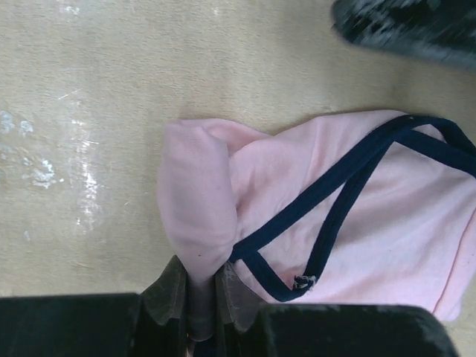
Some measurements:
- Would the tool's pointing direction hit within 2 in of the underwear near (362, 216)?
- No
